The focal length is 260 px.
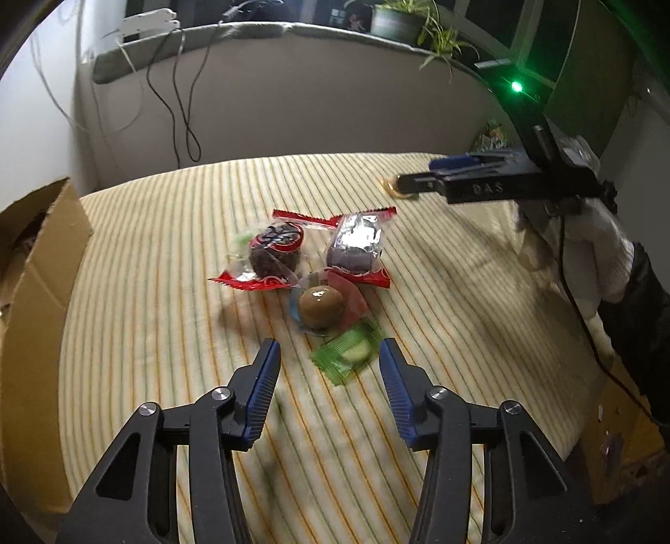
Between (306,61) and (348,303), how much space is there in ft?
1.788

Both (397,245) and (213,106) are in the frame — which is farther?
(213,106)

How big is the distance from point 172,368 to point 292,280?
3.61 inches

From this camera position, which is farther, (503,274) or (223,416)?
(503,274)

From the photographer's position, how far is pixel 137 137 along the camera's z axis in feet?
1.272

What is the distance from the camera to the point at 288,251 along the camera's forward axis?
0.155 metres

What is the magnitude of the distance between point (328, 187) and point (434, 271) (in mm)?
134

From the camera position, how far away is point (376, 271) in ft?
0.523

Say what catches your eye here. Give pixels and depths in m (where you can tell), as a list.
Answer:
- green sachet (346, 354): 0.146 m
- box (42, 268)

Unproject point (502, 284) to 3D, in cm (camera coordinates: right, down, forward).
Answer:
(16.4, 0.8, 20.7)

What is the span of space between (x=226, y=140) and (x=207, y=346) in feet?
1.725

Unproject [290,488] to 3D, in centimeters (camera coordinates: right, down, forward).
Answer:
(-2.0, 10.6, 9.5)

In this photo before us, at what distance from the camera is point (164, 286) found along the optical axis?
0.504 feet

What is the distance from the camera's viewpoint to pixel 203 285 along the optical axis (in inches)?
6.32

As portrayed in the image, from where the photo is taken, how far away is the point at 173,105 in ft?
1.228

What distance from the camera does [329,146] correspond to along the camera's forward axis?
23.73 inches

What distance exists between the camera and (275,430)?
0.114 metres

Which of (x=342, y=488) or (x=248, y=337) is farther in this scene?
(x=248, y=337)
